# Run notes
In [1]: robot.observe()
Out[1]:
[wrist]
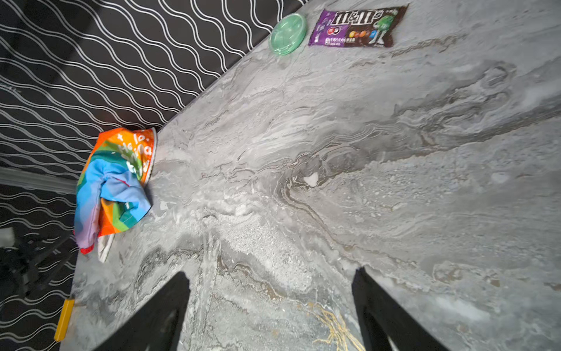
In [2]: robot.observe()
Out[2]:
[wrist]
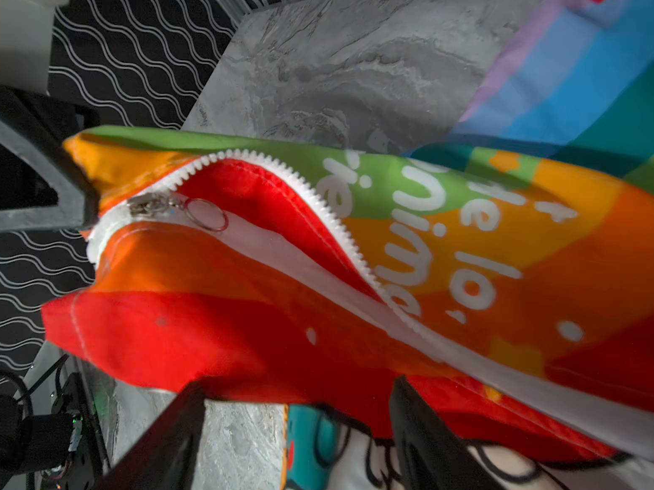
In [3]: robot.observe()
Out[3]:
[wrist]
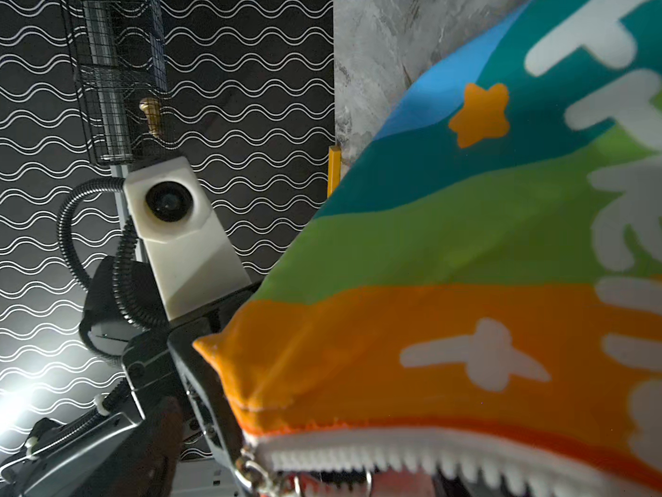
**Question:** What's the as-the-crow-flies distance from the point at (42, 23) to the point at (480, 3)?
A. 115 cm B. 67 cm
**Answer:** B.

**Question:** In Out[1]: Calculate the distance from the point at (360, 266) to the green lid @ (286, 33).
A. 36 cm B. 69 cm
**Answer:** A.

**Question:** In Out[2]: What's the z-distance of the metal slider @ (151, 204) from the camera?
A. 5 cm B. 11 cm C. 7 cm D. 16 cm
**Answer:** B.

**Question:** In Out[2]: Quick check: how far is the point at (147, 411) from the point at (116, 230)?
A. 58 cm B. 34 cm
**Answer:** B.

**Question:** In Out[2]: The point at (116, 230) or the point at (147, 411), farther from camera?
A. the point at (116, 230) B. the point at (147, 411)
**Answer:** B.

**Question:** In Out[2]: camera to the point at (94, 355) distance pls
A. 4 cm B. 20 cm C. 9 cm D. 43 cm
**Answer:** C.

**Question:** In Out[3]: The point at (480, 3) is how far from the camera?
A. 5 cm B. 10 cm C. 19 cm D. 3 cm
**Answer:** C.

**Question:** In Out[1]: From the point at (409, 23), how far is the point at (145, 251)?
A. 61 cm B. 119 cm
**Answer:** A.

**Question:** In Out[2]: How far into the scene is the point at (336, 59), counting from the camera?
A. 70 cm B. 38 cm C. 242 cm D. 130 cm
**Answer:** B.

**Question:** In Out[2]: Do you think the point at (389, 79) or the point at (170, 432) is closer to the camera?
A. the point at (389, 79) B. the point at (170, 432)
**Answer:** B.

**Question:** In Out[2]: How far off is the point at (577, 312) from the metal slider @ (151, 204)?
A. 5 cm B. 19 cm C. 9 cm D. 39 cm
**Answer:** B.

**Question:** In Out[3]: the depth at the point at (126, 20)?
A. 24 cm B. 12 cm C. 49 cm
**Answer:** C.

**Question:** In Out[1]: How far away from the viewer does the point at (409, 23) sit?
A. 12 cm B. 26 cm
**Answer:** B.

